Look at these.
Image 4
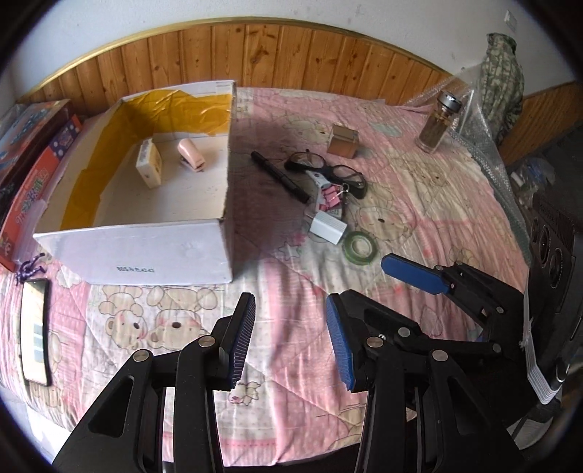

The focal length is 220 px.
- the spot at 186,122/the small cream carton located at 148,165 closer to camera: the small cream carton located at 148,165
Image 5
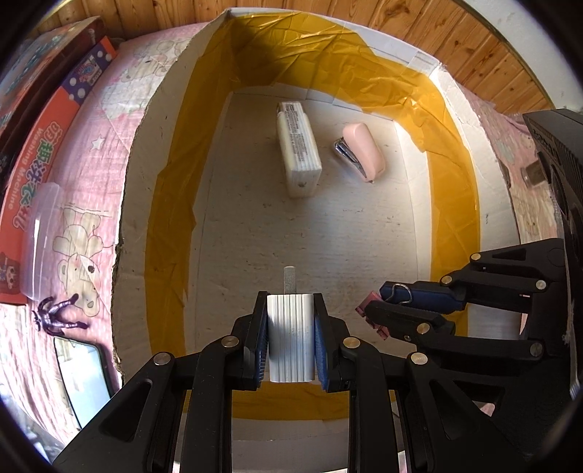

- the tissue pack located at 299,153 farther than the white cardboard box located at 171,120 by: 2.0 inches
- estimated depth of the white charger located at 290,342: 3.7 inches
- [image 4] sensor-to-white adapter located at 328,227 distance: 11.2 inches
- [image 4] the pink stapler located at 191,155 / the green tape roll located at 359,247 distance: 11.5 inches
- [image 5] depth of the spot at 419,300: 4.6 inches
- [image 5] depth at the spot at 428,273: 7.7 inches
